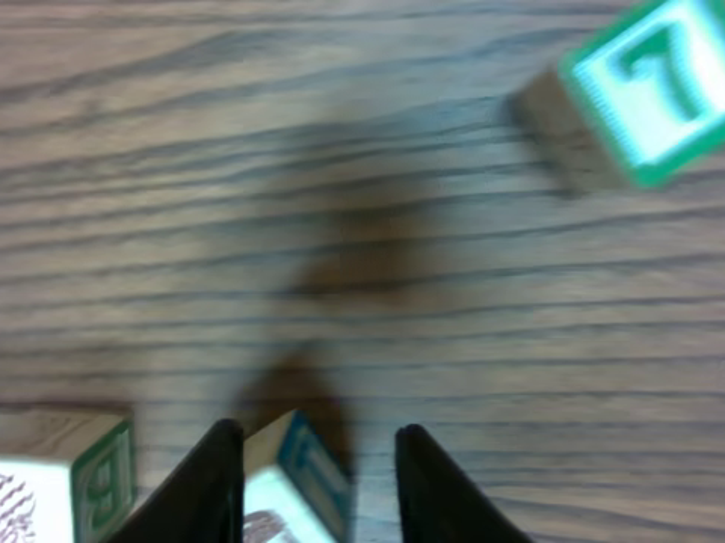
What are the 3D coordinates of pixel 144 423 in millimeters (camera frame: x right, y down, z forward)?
(-63, 44, 138)

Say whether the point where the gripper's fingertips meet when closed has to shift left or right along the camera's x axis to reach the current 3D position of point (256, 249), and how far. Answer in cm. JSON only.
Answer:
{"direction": "left", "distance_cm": 2.3}

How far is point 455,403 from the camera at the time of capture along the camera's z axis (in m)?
0.13

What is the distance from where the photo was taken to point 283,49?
0.12 meters

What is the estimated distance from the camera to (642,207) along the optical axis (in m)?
0.12

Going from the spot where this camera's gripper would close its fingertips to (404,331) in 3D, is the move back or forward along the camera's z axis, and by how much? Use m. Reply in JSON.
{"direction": "forward", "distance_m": 0.036}

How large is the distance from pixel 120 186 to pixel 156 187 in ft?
0.03

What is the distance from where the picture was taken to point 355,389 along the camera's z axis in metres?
0.13

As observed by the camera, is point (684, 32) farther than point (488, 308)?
No

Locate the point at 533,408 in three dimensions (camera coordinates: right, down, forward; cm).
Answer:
(4.5, 3.6, 13.2)

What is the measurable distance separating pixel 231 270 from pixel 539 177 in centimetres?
8.3

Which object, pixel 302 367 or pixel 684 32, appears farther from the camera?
pixel 302 367

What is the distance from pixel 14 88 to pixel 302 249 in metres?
0.09

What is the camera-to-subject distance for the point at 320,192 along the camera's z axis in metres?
0.13

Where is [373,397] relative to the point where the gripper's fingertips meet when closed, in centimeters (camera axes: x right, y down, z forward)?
(0.8, 0.0, 3.9)

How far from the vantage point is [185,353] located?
134 mm

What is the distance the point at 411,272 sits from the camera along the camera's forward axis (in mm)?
128

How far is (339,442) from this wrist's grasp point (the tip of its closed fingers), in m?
0.04

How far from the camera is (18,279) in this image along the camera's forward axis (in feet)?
0.43

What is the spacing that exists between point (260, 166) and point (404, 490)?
0.274 feet

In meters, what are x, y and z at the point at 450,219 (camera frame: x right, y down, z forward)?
(0.022, -0.013, 0.126)

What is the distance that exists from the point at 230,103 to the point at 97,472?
0.330ft

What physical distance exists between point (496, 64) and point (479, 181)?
1.12 inches

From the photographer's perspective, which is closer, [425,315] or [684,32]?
[684,32]

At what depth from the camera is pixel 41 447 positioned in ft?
0.38
